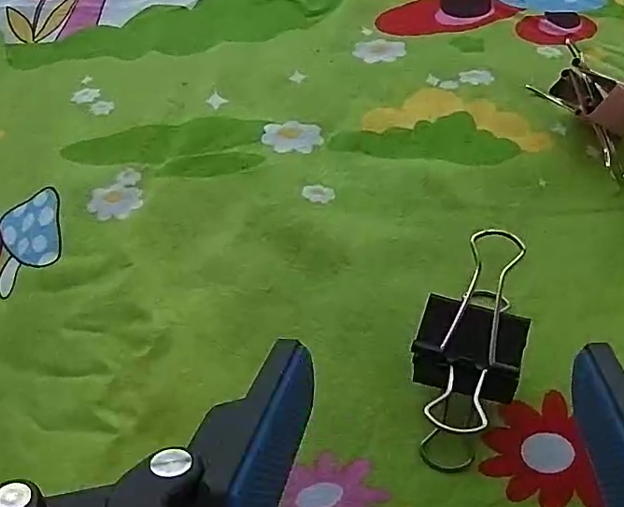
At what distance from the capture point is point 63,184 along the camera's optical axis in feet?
0.62

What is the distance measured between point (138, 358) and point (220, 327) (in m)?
0.03

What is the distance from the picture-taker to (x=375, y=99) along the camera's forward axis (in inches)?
7.77

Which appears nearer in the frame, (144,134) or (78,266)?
(78,266)

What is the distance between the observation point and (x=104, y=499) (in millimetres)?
81

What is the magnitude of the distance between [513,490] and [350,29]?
0.589 ft

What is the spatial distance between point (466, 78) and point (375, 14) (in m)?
0.05

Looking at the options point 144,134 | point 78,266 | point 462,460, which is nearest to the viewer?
point 462,460

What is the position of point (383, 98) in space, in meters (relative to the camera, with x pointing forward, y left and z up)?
(0.198, -0.024, 0.055)

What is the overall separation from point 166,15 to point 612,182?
0.20 meters

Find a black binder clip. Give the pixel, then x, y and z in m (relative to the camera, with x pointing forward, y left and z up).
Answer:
[469,359], at (0.125, -0.035, -0.024)

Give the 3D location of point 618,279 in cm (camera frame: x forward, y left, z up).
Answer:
(15.1, -8.9, -0.9)

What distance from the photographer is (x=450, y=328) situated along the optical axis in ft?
0.42

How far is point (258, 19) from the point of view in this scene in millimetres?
229

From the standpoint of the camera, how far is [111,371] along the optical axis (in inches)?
6.02

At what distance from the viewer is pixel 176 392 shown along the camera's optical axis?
148 millimetres

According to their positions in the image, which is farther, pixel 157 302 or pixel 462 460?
pixel 157 302

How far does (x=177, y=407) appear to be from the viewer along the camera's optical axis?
5.75 inches
